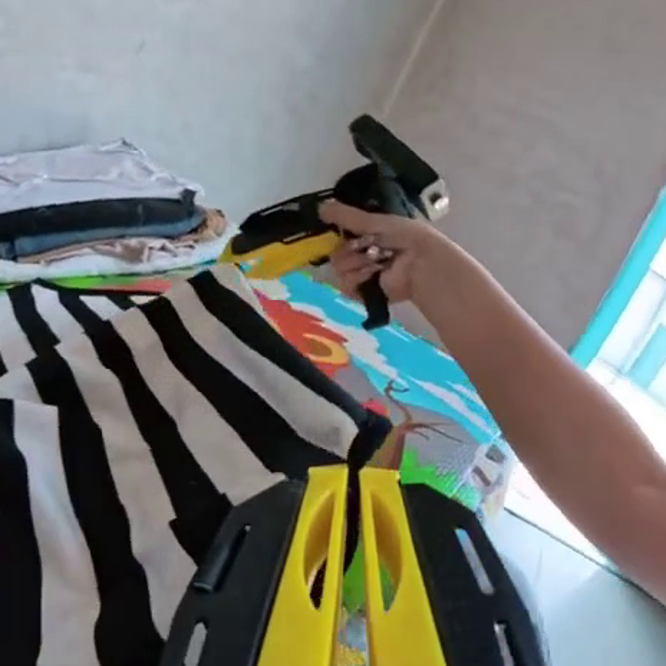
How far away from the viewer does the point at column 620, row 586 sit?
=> Its depth is about 1.33 m.
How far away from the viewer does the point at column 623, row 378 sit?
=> Its depth is about 1.61 m.
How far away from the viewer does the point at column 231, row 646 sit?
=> Its depth is about 0.06 m.
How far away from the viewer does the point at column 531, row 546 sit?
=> Its depth is about 1.47 m.
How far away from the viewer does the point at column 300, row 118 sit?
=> Its depth is about 1.44 m.
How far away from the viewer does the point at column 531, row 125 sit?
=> Its depth is about 1.48 m.
